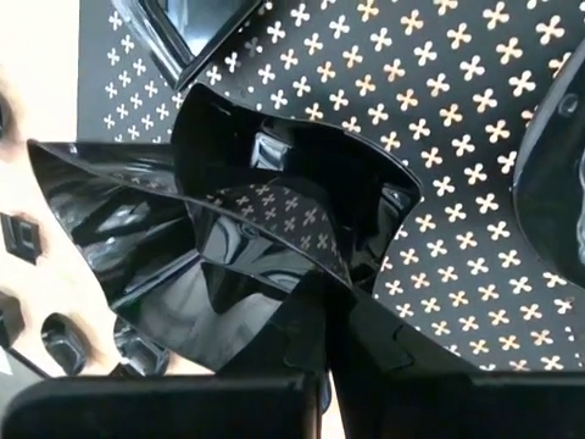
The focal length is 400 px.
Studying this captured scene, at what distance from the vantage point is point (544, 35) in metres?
0.118

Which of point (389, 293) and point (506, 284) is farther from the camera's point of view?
point (389, 293)

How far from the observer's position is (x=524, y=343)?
0.150 metres

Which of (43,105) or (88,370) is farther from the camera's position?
(88,370)

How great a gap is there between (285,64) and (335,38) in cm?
2.2

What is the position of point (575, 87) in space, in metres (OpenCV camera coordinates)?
(0.071, -0.033, 0.099)

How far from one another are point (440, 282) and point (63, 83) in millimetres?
432

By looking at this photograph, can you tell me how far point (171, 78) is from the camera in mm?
161

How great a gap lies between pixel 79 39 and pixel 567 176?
0.696ft

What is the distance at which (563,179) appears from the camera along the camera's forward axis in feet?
0.357

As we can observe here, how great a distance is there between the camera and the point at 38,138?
18.15 inches

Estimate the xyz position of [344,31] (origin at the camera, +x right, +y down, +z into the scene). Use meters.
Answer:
(0.019, -0.067, 0.141)

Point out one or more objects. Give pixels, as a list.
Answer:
- wavy plate (257, 232)

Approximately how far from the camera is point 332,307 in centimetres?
8.6

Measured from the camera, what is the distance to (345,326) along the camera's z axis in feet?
0.255

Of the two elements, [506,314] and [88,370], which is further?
[88,370]

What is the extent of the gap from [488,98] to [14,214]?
598 mm

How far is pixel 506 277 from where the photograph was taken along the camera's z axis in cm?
14.6
